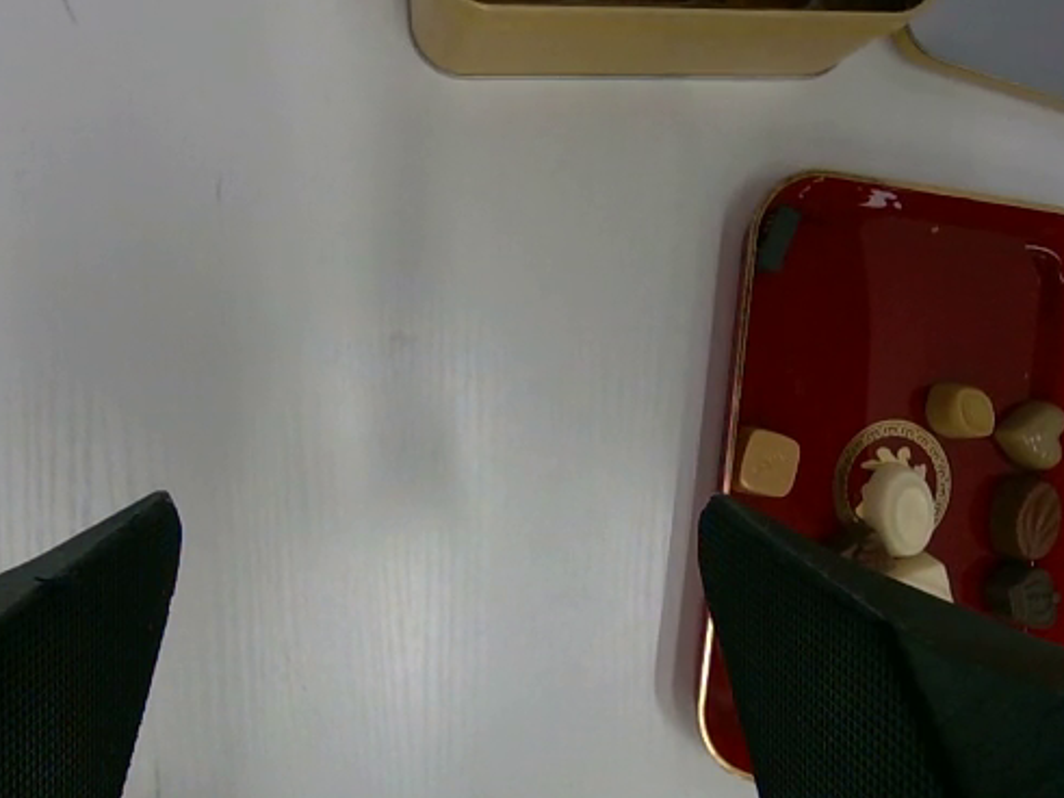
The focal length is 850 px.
In this photo, would you say the cream-white oval chocolate seen at (900, 508) is down or up from the red tray seen at (904, 291)?
(A) up
(B) down
(B)
Is the cream-white oval chocolate seen at (900, 508) over 70 mm across?
(A) Yes
(B) No
(B)
Must the red tray seen at (904, 291) go left or right to be in the horizontal centre of the picture?
(A) left
(B) right
(A)
For horizontal centring in the photo, must the cream-white oval chocolate seen at (900, 508) travel left or right?
(A) right
(B) left
(B)
